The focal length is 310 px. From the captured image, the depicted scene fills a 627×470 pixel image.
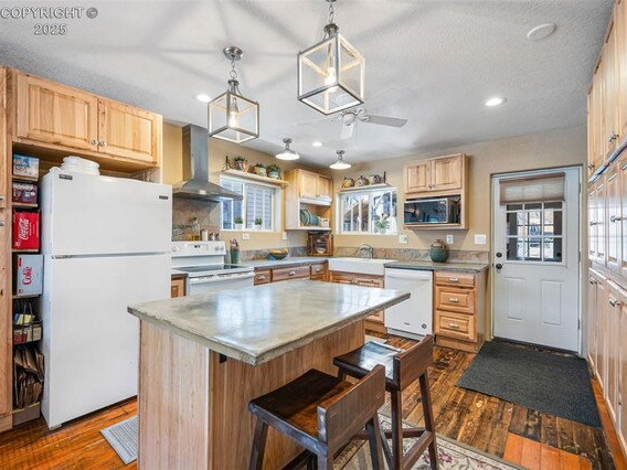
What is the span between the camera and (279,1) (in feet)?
5.19

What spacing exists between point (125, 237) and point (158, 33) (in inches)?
54.2

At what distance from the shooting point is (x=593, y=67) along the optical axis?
7.04ft

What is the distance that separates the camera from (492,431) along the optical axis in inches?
80.0

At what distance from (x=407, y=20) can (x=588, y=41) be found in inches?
45.0

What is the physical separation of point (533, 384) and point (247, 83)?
11.4ft

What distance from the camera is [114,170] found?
9.19 ft

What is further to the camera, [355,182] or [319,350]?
[355,182]

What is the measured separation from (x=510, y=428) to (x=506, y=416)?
0.16 meters

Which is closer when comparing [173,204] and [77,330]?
[77,330]

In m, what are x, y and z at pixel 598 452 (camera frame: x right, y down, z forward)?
(1.67, 1.28, 1.83)

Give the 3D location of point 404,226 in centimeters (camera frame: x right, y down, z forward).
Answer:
(127, -12, 434)

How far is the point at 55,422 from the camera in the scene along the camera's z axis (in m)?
1.99

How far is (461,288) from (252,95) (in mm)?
2919

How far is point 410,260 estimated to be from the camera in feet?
14.5

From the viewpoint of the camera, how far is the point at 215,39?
6.16 ft

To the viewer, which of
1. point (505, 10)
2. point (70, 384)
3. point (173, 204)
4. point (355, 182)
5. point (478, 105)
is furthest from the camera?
point (355, 182)

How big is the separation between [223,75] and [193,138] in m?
1.25

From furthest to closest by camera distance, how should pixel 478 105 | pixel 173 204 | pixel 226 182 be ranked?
pixel 226 182 → pixel 173 204 → pixel 478 105

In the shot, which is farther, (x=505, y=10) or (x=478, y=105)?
(x=478, y=105)

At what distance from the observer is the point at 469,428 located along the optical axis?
6.77 ft

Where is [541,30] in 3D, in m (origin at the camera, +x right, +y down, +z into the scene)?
(1.30, -1.17, 1.78)

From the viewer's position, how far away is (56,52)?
2018 millimetres
